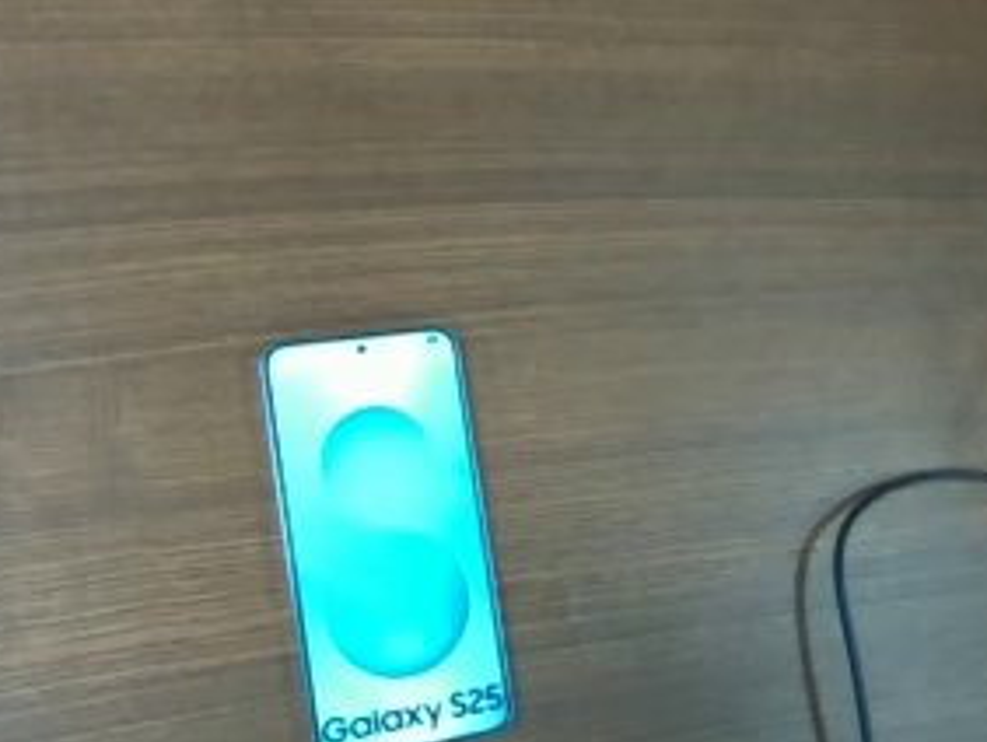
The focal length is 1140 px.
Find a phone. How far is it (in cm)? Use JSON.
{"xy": [376, 467], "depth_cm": 39.9}
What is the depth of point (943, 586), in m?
0.48
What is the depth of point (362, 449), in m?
0.40
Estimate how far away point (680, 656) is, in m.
0.44
